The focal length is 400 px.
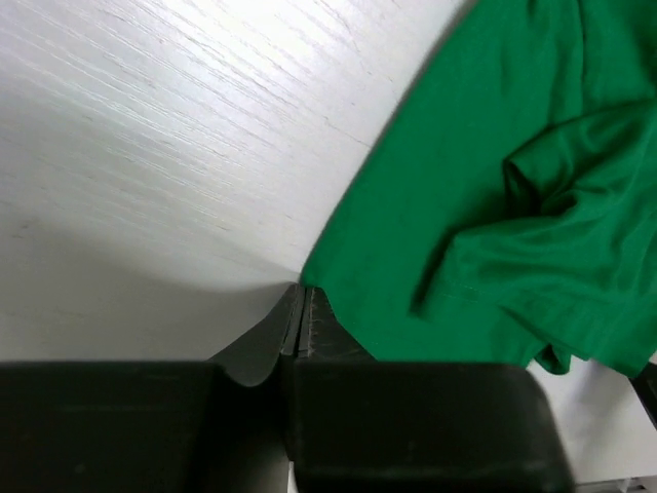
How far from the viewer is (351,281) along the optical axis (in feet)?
0.533

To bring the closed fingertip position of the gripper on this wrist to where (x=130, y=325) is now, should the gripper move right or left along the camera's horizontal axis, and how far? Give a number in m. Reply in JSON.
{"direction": "left", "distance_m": 0.054}

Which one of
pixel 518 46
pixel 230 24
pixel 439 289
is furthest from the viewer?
pixel 439 289

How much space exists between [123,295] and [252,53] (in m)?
0.079

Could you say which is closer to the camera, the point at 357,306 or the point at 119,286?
the point at 119,286

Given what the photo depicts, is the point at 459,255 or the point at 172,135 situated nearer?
the point at 172,135

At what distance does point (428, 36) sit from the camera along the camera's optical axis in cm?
13.2

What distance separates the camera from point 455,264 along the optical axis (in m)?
0.179

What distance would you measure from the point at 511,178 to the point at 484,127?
30 millimetres

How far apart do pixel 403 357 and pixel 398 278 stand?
0.149 ft

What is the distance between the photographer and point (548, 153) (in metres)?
0.177

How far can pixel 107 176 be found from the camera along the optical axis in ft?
0.345

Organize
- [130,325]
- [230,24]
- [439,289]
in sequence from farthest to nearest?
1. [439,289]
2. [130,325]
3. [230,24]

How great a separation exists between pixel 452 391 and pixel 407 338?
0.535 feet

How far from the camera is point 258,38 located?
0.108 m

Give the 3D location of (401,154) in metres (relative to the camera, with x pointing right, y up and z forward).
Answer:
(0.030, 0.035, 0.148)

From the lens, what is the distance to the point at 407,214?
0.532ft

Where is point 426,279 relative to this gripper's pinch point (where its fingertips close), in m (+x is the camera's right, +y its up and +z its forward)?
(0.053, 0.004, 0.031)

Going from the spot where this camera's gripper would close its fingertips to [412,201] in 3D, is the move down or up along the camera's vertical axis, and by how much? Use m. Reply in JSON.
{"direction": "up", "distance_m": 0.036}

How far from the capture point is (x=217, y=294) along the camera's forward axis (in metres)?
0.134

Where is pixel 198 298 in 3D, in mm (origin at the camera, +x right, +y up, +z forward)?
(-40, -16, 132)

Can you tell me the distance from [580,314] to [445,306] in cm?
9.0

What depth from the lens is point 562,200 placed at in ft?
0.583

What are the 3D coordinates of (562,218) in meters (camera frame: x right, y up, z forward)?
(0.106, 0.014, 0.176)

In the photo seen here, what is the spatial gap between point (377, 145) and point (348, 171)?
0.014 metres

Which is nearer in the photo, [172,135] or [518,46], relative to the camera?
[172,135]

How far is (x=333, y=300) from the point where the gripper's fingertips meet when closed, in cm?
1.6
